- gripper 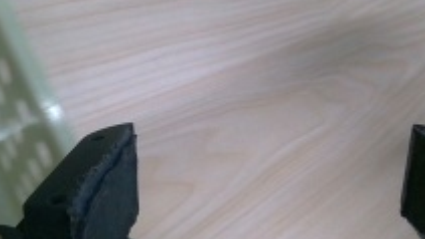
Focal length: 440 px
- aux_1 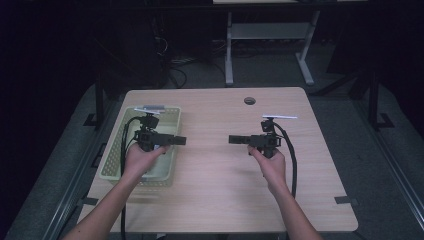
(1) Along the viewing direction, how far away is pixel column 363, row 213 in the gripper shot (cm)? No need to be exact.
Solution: ~28 cm
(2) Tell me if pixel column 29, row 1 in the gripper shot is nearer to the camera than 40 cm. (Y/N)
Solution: Y
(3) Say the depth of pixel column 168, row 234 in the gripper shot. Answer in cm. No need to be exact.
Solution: ~22 cm
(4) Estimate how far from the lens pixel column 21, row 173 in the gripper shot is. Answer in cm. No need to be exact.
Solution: ~16 cm
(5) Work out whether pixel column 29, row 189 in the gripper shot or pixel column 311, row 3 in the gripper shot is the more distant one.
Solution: pixel column 311, row 3 in the gripper shot
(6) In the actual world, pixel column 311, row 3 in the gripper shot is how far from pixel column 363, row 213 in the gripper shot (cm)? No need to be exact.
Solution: ~17 cm
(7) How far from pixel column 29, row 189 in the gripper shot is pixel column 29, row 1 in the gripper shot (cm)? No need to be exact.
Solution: ~12 cm
